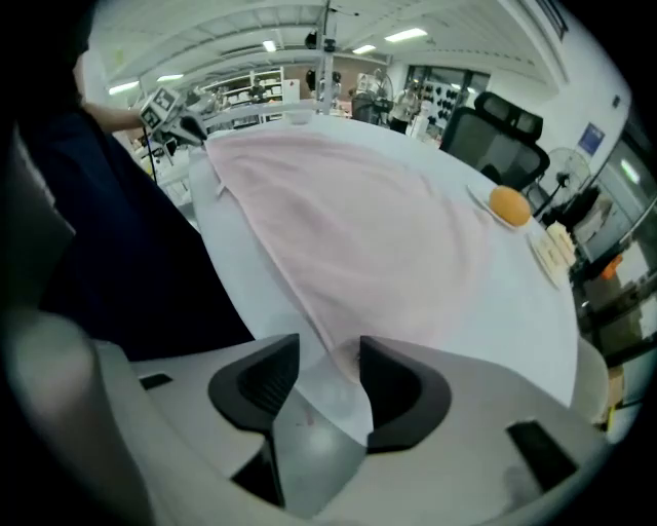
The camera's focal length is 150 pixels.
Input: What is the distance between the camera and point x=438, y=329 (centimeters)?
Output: Close to 11.2 cm.
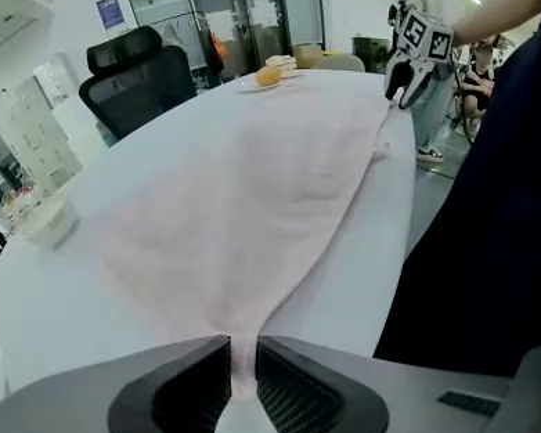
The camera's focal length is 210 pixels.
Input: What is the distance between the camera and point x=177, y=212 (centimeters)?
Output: Close to 23.7 cm.
